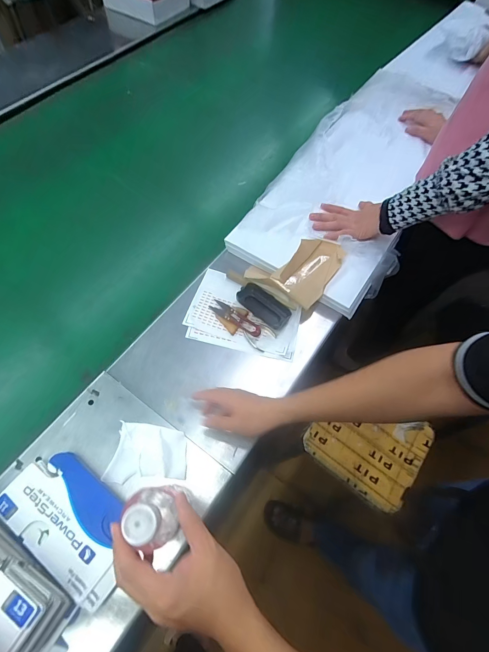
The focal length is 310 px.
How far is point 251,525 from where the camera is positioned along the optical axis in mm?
1064

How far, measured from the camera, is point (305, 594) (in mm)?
960

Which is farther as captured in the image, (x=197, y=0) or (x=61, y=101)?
(x=197, y=0)

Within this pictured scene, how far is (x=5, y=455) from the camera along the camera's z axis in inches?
18.48

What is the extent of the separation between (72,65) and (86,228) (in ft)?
2.50

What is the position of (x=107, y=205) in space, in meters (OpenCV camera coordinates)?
(-0.340, -0.292, 0.762)

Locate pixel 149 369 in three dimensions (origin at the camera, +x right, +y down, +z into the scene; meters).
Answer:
(-0.175, 0.082, 0.548)

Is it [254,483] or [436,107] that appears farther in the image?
[254,483]

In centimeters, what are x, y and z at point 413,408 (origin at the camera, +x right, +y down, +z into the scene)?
(19.6, 9.9, 36.7)

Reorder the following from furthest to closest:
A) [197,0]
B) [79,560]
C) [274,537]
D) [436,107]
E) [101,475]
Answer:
[197,0]
[274,537]
[436,107]
[101,475]
[79,560]

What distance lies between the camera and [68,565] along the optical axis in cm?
37.4

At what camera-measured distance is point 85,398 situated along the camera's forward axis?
51.3 centimetres

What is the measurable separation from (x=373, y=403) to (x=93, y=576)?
42.9 cm

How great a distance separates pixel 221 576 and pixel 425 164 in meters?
0.83

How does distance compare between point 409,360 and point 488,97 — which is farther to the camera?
point 488,97

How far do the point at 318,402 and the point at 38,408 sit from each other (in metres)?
0.48

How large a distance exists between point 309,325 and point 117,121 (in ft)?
2.77

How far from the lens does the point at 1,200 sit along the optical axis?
0.76 meters

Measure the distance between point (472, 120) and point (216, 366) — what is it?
0.63 metres

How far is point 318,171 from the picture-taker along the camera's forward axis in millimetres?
773

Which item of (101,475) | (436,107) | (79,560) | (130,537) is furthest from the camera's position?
(436,107)

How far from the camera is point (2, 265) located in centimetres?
66.4

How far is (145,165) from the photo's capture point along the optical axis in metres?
0.90
